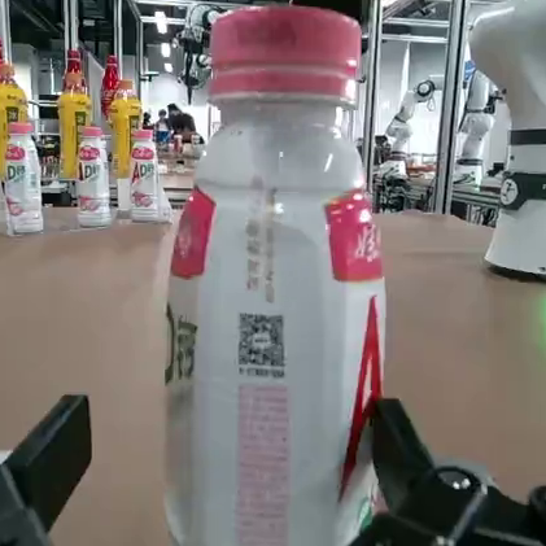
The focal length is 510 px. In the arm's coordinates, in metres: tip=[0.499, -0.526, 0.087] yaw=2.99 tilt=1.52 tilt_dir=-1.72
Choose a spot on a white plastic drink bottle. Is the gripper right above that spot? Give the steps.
White plastic drink bottle: pixel (271, 353)
Where the gripper would land: below the picture
Offset right in the picture ≈ 0.011 m
Offset up in the picture ≈ -0.034 m, ignoring height (the point only appears above the landing spot because of the viewpoint)
Picture right, in the arm's axes = (cos(yaw), sin(yaw)) = (cos(2.99), sin(2.99)) = (-0.989, 0.151)
Picture up, in the arm's axes = (-sin(yaw), cos(yaw)) = (-0.151, -0.989)
Move = offset right * picture right + offset up * picture up = 0.011 * (-0.989, 0.151) + (-0.034) * (-0.151, -0.989) = (-0.006, 0.035) m
Goal = tip + move = (0.499, -0.526) + (-0.006, 0.035) = (0.493, -0.491) m
Distance to move = sqrt((-0.006)^2 + 0.035^2) = 0.036 m
Lined up (within 0.02 m)? 0.036 >= 0.02, so no
